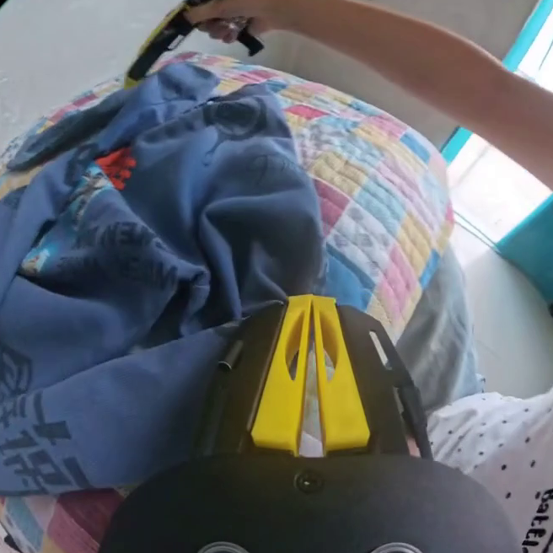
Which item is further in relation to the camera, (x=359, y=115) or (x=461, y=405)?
(x=359, y=115)

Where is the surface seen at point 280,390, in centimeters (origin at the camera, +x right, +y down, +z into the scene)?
(0.0, 3.7, 7.3)

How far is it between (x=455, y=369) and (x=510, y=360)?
3.582ft

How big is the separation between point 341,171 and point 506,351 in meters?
1.33

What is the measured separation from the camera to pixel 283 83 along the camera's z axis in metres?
0.47

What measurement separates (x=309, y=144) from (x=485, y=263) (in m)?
1.42

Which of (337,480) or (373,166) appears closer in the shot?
(337,480)

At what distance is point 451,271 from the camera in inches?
12.41

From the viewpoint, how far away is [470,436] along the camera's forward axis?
0.594ft

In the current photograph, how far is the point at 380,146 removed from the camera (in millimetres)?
330

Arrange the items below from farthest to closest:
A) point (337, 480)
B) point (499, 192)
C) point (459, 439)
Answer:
point (499, 192), point (459, 439), point (337, 480)

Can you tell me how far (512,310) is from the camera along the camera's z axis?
92.7 centimetres

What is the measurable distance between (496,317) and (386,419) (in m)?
1.44

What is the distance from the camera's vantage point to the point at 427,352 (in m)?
0.30

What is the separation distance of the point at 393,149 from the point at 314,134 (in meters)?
0.13

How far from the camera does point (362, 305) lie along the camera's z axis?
20.8 cm

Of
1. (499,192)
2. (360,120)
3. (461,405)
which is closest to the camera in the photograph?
(461,405)

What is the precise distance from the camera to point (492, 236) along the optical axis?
1162 millimetres

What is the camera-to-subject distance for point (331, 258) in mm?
219

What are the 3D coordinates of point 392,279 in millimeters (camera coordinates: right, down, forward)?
(124, 2, 235)

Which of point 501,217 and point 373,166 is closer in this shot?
point 373,166

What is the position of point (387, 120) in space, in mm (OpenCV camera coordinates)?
(218, -336, 404)

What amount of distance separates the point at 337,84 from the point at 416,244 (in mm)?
1303
